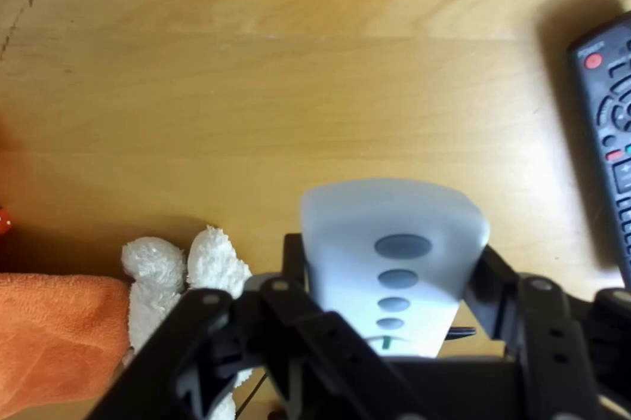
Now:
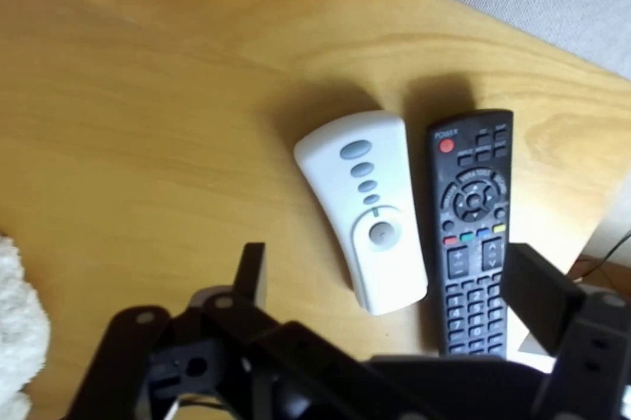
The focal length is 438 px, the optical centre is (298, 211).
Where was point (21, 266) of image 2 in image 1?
[233, 248]
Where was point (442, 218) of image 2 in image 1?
[601, 135]
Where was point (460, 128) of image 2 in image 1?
[607, 39]
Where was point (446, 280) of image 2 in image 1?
[616, 195]
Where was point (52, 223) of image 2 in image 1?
[247, 211]
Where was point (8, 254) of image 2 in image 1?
[224, 241]
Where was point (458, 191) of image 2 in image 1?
[615, 103]
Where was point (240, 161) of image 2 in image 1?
[384, 128]
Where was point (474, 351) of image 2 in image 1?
out of view
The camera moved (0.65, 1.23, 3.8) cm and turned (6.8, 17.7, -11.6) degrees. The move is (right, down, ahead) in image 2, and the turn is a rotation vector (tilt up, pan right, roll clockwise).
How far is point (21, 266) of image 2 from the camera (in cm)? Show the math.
Same point in image 1: (233, 248)
Lens distortion: small
Without the rotation = (233, 248) rotated by (-6.8, -17.7, 11.6) degrees = (68, 277)
Disparity in x = 68 - 21 = 47 px
Pixels from centre = 68 - 298 = -230 px
Depth = (focal length * move right - pixels from centre * move ahead) / disparity = (438 * 0.65 - (-230) * 3.8) / 47 = (284.7 - (-874)) / 47 = 1158.7 / 47 = 24.7 cm
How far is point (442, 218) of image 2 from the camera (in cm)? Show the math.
Same point in image 1: (601, 135)
Lens distortion: small
Without the rotation = (601, 135) rotated by (-6.8, -17.7, 11.6) degrees = (434, 235)
Disparity in y = 235 - 218 = 17 px
Pixels from centre = 235 - 211 = 24 px
Depth = (focal length * move down - pixels from centre * move ahead) / disparity = (438 * 1.23 - 24 * 3.8) / 17 = (538.74 - 91.2) / 17 = 447.54 / 17 = 26.3 cm
